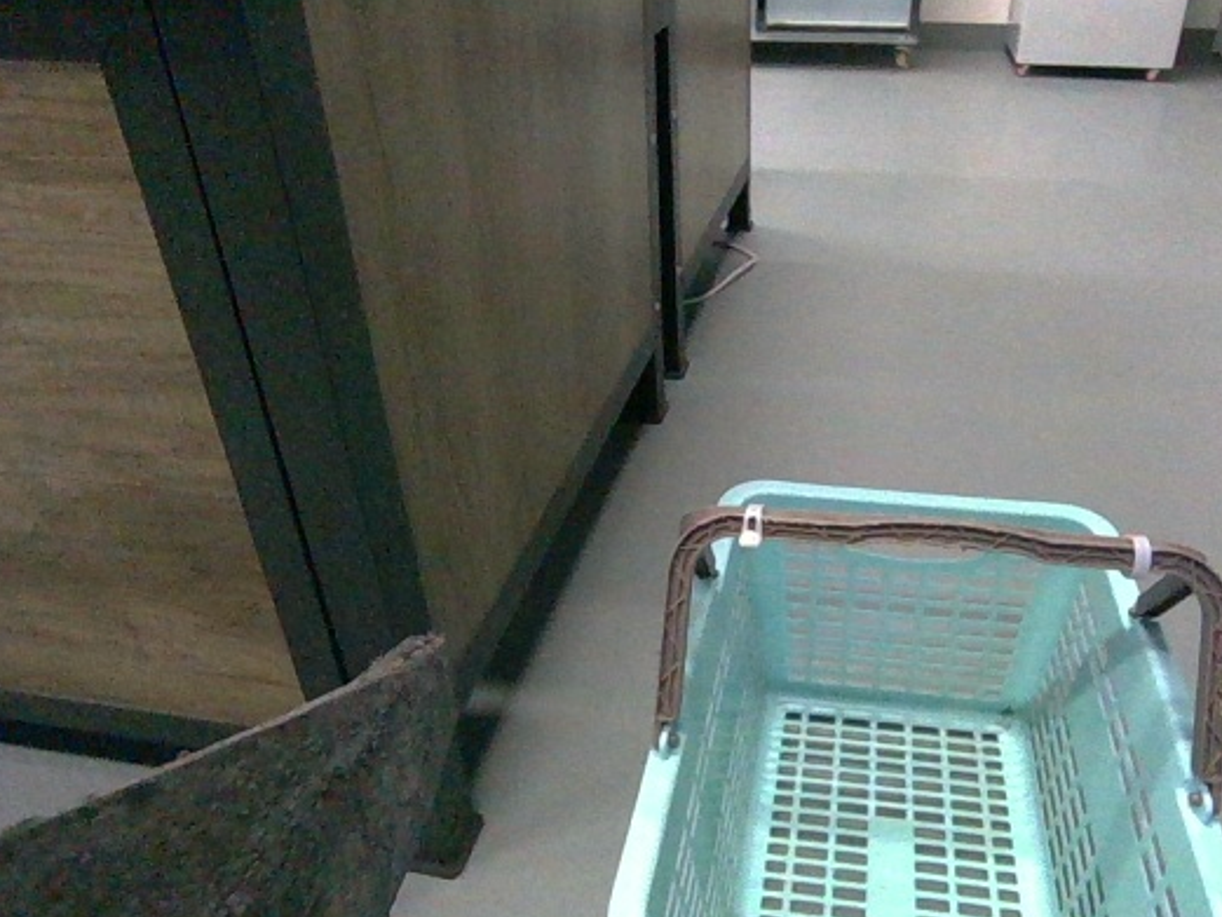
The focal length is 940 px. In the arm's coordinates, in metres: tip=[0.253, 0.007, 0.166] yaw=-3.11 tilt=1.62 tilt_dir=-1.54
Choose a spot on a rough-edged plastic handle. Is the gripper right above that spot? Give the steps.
Rough-edged plastic handle: at (1070, 549)
Spot straight below the gripper: below the image
Error right in the image ≈ 0.161 m
Error up in the image ≈ 0.301 m
Image right, in the arm's axes = (cos(yaw), sin(yaw)) = (cos(-3.11), sin(-3.11)) = (-1.000, -0.032)
Image up, in the arm's axes = (-sin(yaw), cos(yaw)) = (0.032, -1.000)
Move = error right × image right + error up × image up = 0.161 × (-1.000, -0.032) + 0.301 × (0.032, -1.000) = (-0.151, -0.306) m
Target = tip + move = (0.253, 0.007) + (-0.151, -0.306) = (0.102, -0.299) m
Distance to move = √((-0.151)² + (-0.306)²) = 0.341 m
Lined up (within 0.02 m)? 0.341 ≥ 0.02, so no
